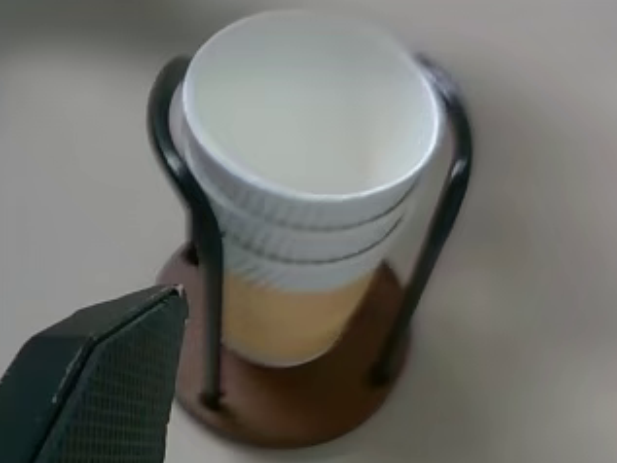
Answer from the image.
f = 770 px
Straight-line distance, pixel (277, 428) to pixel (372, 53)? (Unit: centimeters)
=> 14.3 centimeters
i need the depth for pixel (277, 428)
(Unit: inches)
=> 10.9 inches
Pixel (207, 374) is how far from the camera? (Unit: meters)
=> 0.251 meters
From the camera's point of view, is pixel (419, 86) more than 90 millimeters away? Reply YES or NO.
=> YES
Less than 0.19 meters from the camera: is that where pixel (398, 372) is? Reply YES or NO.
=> NO
